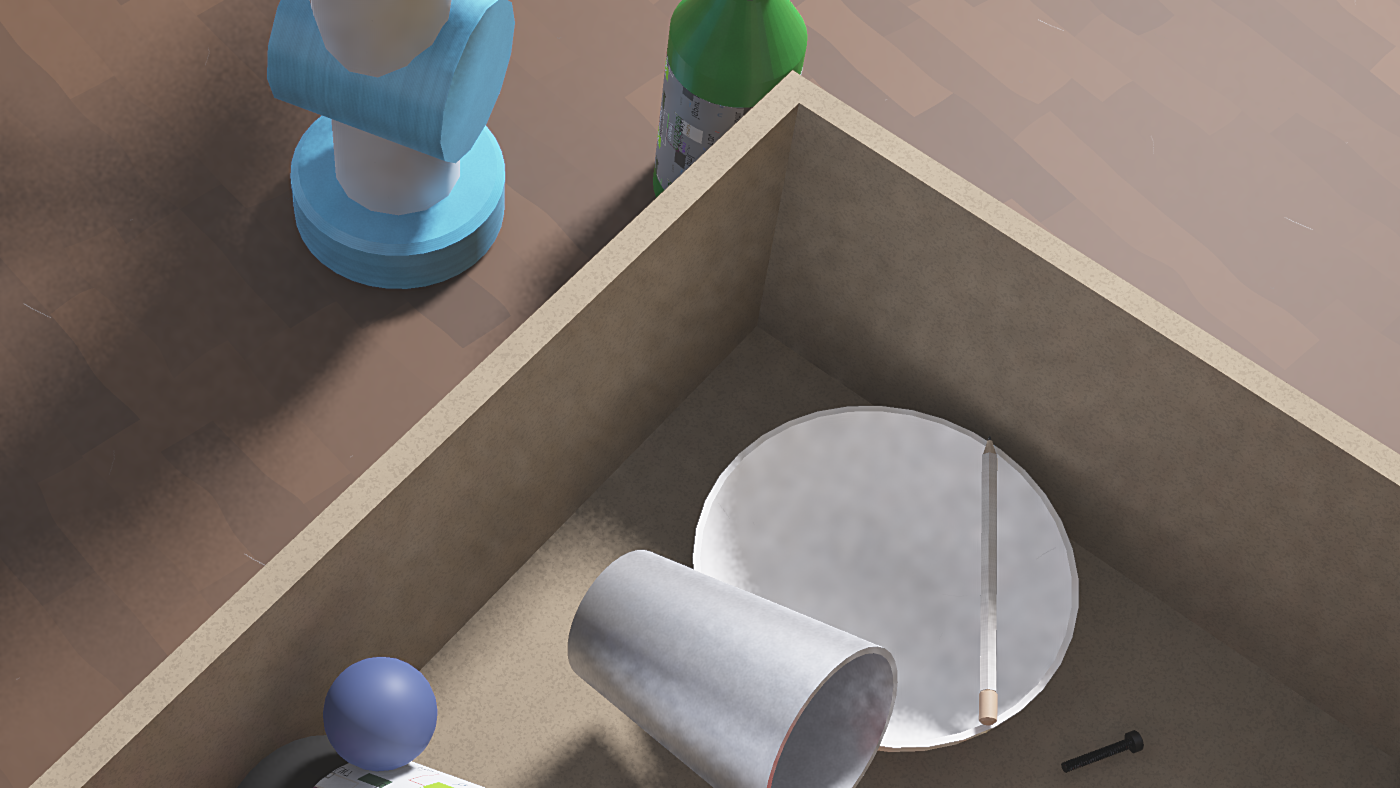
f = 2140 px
Question: What distance separates the ball at column 380, row 714 from the camera? A rough figure will do.
Answer: 79 cm

Question: Which has the lower depth value, the cup at column 732, row 677 or the bowl at column 899, row 556?
Answer: the cup

Question: Let me check the distance from the bolt at column 1129, row 743 to the cup at column 732, row 677. A rough figure will do.
Answer: 22 cm

Question: Distance from the bowl at column 899, row 556 to the ball at column 380, row 714? A rough figure will do.
Answer: 30 cm

Question: the depth at the bolt at column 1129, row 743? A rough figure will do.
Answer: 95 cm

Question: How far is it from the spot at pixel column 1171, row 426 over to the spot at pixel column 624, row 701? A rough figure will do.
Answer: 26 cm

